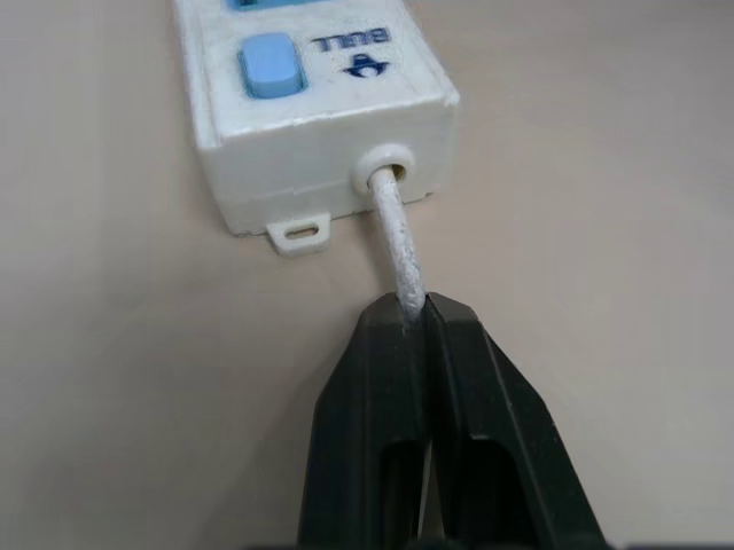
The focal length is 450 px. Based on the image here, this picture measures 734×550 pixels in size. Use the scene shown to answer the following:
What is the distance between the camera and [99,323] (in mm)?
105

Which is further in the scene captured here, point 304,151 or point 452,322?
point 304,151

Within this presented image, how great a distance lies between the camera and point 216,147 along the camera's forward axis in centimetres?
9.5

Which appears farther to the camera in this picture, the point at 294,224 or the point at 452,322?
the point at 294,224

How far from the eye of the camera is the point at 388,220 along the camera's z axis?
10.3 cm

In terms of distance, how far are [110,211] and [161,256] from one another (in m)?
0.022

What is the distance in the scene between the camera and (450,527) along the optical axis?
67 millimetres

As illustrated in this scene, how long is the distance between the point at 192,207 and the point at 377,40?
6.5 centimetres

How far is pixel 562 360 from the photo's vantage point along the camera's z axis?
10.1 centimetres

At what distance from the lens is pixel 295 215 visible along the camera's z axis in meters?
0.117

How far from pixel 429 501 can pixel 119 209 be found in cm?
10.6

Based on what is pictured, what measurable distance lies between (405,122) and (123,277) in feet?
0.256

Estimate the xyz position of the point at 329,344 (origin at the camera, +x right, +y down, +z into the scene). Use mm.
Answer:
(-9, 16, 104)

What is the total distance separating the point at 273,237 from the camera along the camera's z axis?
0.115 m

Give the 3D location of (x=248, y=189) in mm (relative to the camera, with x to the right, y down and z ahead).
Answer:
(-28, -20, 105)

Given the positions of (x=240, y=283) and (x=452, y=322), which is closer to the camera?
(x=452, y=322)

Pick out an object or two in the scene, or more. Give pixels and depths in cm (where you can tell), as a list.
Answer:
- thin white cord [397, 229]
- strip [309, 102]: 9.9 cm

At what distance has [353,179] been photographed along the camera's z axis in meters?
0.111
